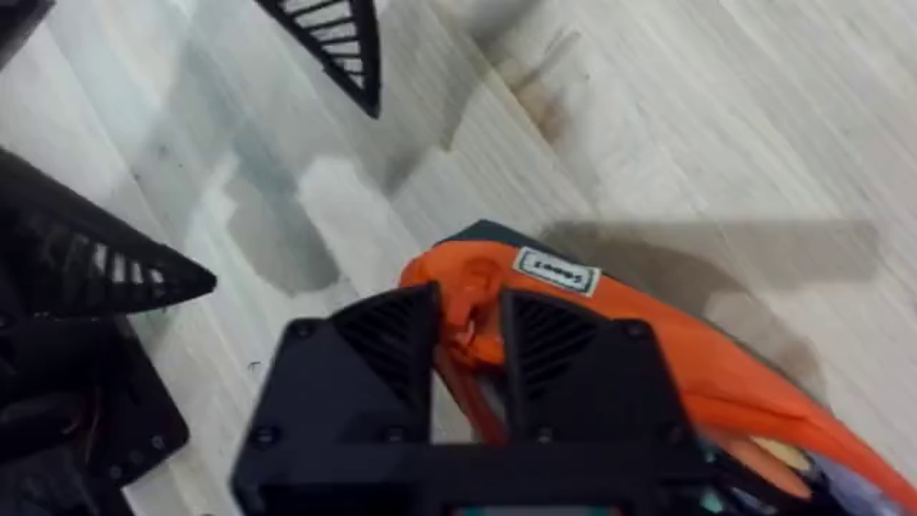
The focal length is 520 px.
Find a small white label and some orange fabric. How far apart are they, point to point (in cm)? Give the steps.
Small white label: at (570, 277), depth: about 22.4 cm
Orange fabric: at (740, 399), depth: about 19.1 cm
Difference across the image: about 7.0 cm
Depth difference = 22.4 - 19.1 = 3.3 cm
Distance = sqrt(difference across the image^2 + depth difference^2) = sqrt(7.0^2 + 3.3^2) = 7.7 cm
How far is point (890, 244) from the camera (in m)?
0.240
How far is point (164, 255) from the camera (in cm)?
20.1
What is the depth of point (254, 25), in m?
0.320
